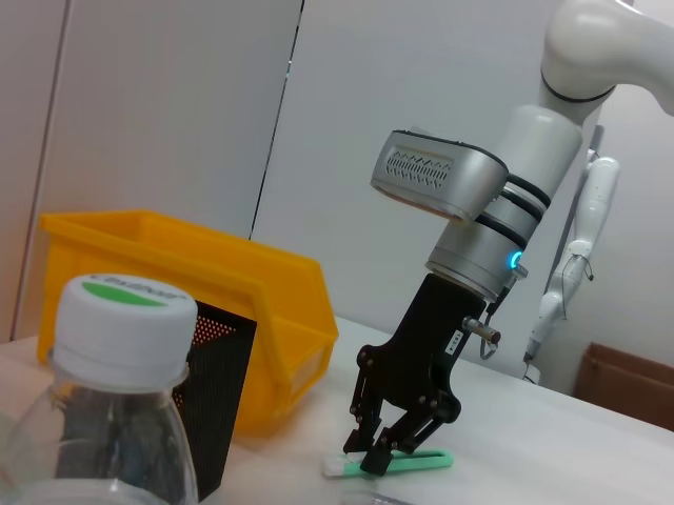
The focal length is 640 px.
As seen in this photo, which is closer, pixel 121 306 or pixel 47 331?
pixel 121 306

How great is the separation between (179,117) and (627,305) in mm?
2347

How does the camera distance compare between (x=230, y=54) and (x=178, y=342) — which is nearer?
(x=178, y=342)

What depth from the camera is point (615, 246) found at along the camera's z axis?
256.2 cm

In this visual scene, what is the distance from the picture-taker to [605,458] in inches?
23.96

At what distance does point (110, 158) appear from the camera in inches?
23.39

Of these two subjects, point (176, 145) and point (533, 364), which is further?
point (533, 364)

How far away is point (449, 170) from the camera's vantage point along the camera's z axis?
0.409 metres

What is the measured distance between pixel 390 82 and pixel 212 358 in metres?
0.586

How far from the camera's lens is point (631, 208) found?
252.8cm

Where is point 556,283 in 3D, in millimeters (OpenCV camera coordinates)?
(749, 93, 2135)

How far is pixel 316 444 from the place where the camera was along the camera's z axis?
1.615 ft

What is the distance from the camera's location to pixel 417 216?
0.842 metres

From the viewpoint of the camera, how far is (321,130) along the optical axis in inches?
34.52

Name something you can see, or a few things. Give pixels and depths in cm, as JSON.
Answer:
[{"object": "art knife", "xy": [415, 460], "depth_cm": 48.9}, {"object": "trash can", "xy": [180, 273], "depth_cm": 45.6}, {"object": "pen holder", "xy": [217, 389], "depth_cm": 36.0}, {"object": "bottle cap", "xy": [126, 316], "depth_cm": 14.1}]

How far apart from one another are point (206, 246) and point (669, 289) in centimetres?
241.0

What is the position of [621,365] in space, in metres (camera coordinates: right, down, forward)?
(1.128, 0.427, 2.506)

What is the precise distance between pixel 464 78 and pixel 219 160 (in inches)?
12.66
